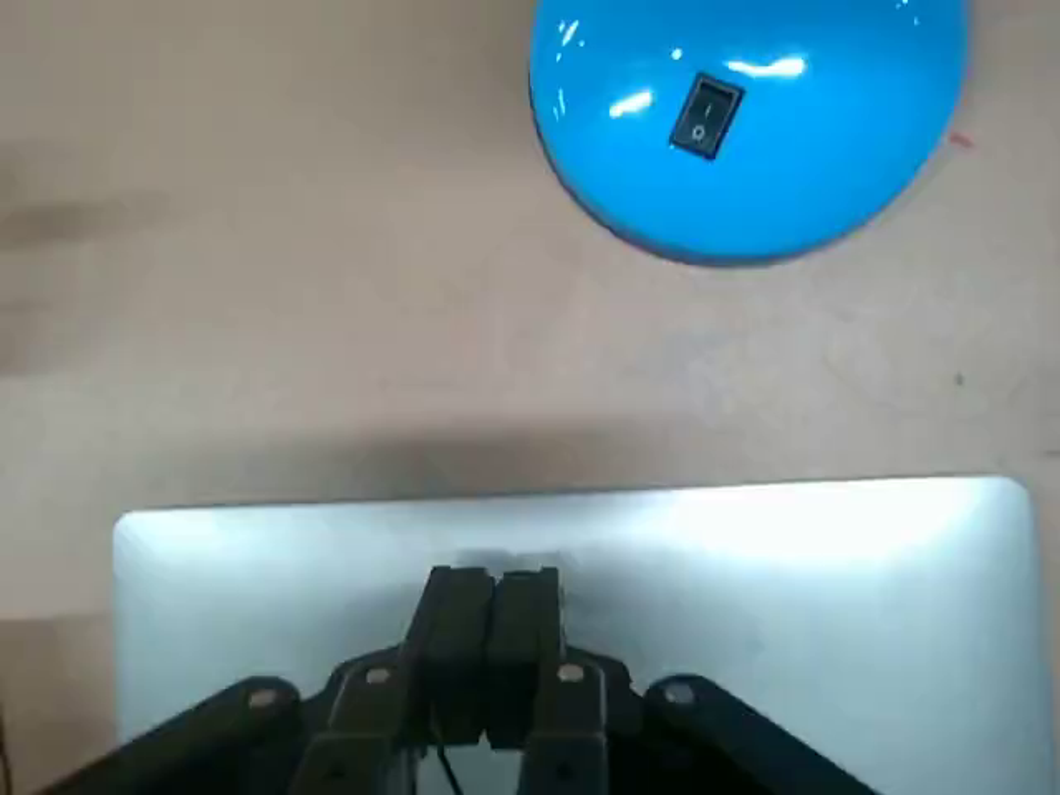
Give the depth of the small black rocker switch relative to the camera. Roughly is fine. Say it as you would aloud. Seven inches
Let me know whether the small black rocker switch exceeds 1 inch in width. No
